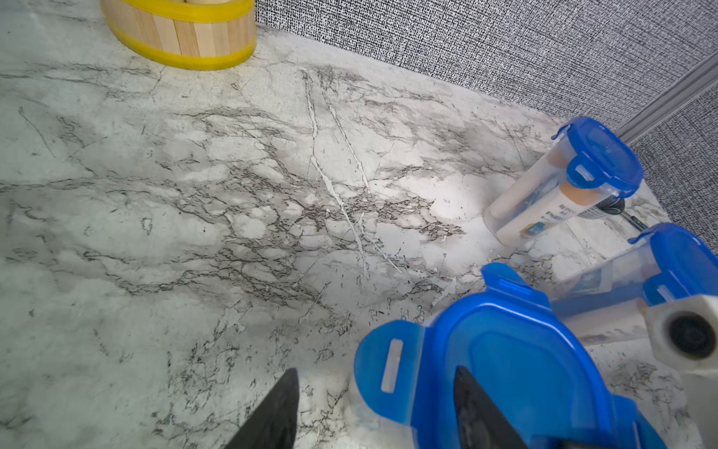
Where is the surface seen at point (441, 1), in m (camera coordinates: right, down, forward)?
(0.134, -0.333, 0.426)

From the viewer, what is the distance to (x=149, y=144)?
0.266 metres

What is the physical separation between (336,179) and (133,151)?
19.1cm

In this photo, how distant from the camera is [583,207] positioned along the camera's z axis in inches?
10.53

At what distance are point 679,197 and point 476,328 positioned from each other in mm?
821

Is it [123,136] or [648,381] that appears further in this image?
[648,381]

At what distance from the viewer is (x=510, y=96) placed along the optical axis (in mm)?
555

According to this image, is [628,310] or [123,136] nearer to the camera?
[628,310]

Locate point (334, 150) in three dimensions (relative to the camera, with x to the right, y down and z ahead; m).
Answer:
(-0.029, -0.085, 0.333)

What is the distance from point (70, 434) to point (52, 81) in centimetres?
28.4

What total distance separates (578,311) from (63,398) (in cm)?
41.5

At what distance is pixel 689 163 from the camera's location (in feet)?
1.837

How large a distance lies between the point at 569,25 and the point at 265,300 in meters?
0.640

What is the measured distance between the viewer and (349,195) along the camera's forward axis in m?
0.309

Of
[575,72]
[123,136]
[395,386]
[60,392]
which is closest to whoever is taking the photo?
[395,386]

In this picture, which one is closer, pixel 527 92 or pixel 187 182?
pixel 187 182

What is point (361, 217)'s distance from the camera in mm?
301

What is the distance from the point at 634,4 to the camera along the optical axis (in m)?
0.441

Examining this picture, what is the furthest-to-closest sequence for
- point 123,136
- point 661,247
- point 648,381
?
point 648,381, point 123,136, point 661,247

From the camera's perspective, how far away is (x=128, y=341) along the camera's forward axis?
194 mm

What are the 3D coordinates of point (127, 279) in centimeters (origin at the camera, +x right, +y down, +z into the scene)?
(-17.5, 3.9, 21.1)

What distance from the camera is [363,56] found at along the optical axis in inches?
17.52

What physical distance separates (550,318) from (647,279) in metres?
0.171
